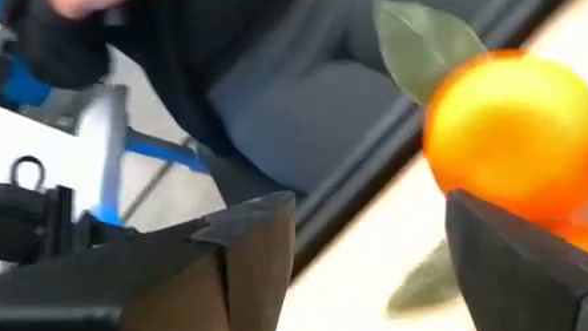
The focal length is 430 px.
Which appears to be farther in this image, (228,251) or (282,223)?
(282,223)

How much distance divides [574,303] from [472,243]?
0.034 m

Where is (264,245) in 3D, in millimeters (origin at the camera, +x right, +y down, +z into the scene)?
(-5, 15, 81)

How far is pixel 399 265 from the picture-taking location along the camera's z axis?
0.565ft

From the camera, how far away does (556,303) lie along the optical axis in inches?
2.45

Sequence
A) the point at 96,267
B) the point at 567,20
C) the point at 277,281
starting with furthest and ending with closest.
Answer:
the point at 567,20
the point at 277,281
the point at 96,267

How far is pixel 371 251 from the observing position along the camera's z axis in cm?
18.6

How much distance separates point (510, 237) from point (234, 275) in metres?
0.050

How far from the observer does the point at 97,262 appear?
5.8cm

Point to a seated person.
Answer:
[245,21]

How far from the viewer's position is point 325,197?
0.688ft

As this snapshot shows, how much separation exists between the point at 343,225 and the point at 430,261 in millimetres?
50

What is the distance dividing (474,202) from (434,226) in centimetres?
7.7

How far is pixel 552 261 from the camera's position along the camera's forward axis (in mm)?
66

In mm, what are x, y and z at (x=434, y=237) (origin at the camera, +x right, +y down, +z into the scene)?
(55, 28, 166)

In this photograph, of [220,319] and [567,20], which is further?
[567,20]

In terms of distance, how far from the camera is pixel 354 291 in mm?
184

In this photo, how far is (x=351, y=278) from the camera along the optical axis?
0.188 metres
